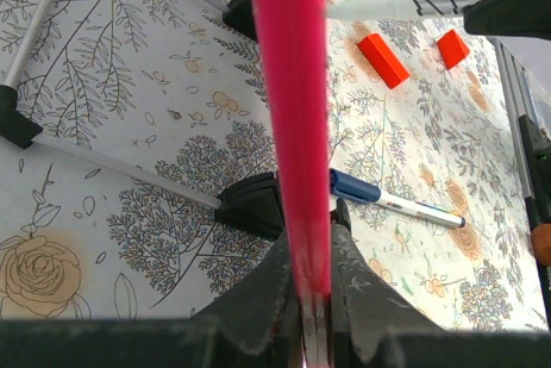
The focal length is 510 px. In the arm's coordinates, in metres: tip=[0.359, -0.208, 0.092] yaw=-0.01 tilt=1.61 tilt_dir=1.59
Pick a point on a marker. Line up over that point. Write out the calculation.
Marker: at (377, 197)
Spot straight below the gripper: (178, 334)
Error right in the image ≈ 0.112 m
Error up in the image ≈ 0.124 m
Image right, in the arm's axes = (cos(yaw), sin(yaw)) = (cos(-0.01), sin(-0.01)) = (1.000, -0.010)
Image up, in the arm's axes = (-sin(yaw), cos(yaw)) = (0.010, 1.000)
Move = error right × image right + error up × image up = 0.112 × (1.000, -0.010) + 0.124 × (0.010, 1.000) = (0.113, 0.123) m
New position = tip + move = (0.359, -0.208) + (0.113, 0.123) = (0.472, -0.085) m
Distance to move = √(0.113² + 0.123²) = 0.167 m
Lined up already (within 0.02 m)? 0.167 ≥ 0.02, so no
